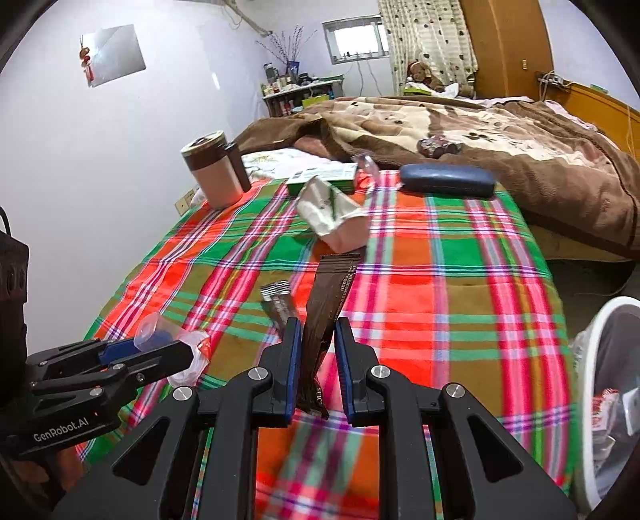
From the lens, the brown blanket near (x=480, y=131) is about 68.4 centimeters away.
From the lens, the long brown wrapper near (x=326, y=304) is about 11.6 centimeters away.
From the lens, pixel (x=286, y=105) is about 208.2 centimeters away.
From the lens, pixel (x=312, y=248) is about 26.5 centimeters away.
